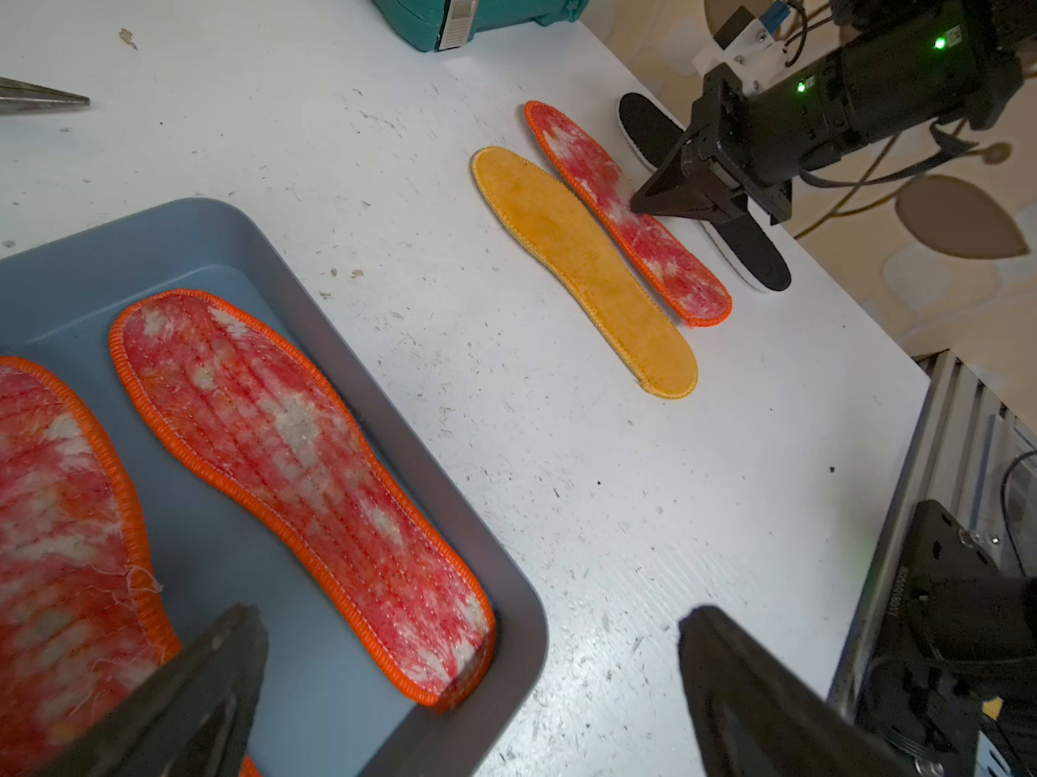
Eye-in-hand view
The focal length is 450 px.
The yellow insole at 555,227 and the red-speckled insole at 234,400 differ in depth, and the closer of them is the red-speckled insole.
